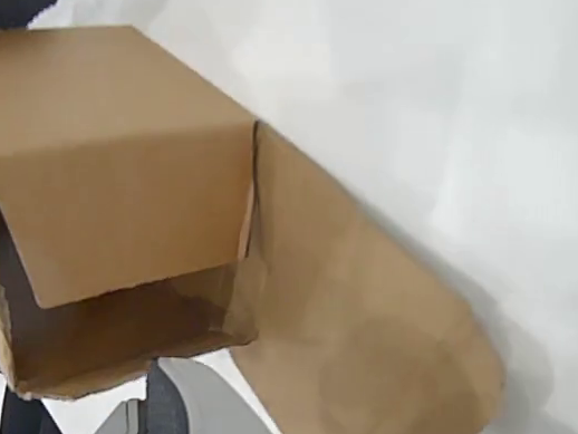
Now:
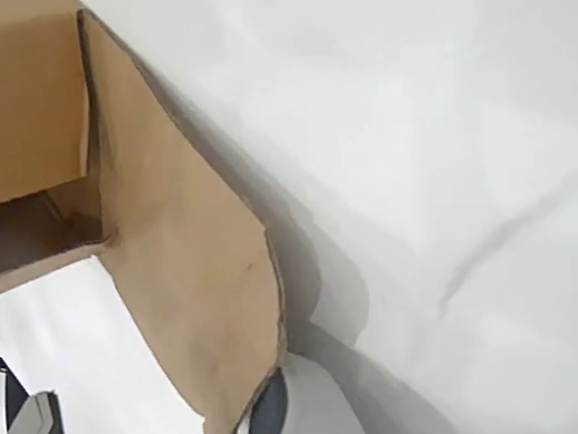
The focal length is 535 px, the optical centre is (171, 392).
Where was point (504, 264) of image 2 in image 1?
out of view
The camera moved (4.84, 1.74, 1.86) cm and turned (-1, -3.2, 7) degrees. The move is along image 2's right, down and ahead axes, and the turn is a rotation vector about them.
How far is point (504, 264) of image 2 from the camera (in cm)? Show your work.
In image 1: out of view, so can't triangulate
Depth by eye: about 6.5 cm
